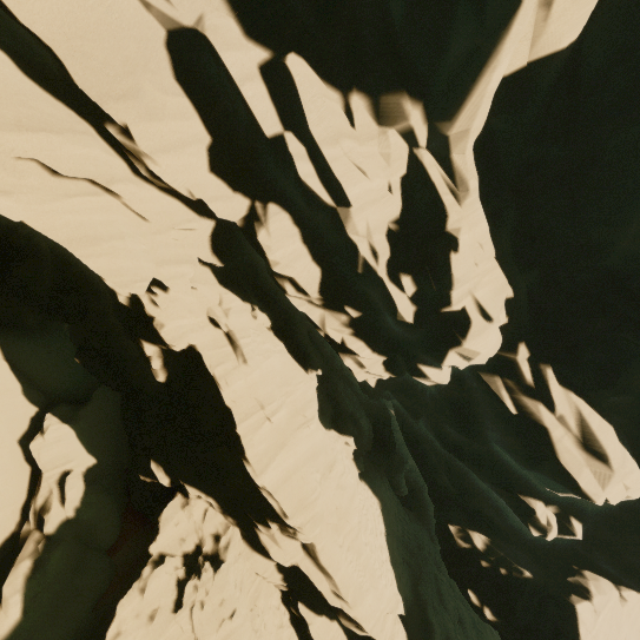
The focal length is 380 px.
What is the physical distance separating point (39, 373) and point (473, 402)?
65.4ft

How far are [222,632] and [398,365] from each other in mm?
11224

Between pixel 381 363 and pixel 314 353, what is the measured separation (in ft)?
9.36

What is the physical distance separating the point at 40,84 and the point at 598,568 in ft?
94.0

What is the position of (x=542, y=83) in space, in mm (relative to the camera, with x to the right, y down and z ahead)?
(5962, -6360, 10865)

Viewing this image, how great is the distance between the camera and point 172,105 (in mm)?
9065

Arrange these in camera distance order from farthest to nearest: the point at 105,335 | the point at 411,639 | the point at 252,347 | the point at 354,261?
the point at 411,639, the point at 105,335, the point at 252,347, the point at 354,261

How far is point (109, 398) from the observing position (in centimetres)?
1873

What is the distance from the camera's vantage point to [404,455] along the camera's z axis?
1960 inches

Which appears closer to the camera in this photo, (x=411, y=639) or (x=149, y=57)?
(x=149, y=57)

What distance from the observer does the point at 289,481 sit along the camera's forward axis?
13248 mm

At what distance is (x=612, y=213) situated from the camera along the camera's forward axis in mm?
15153

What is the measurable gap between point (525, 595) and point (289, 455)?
44.6 ft

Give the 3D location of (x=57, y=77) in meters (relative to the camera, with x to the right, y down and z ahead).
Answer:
(-5.89, -5.40, 8.29)

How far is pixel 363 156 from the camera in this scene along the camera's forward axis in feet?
33.4

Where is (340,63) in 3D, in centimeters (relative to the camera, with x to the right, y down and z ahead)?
(44, -615, 938)

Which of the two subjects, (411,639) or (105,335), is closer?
(105,335)

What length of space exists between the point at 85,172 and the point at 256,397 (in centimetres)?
799

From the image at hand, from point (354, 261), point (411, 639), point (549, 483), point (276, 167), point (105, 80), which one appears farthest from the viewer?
point (411, 639)

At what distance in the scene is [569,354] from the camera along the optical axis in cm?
1508

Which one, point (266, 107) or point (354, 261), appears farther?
point (354, 261)

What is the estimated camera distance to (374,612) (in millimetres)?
15086

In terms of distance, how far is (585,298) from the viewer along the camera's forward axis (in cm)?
1558
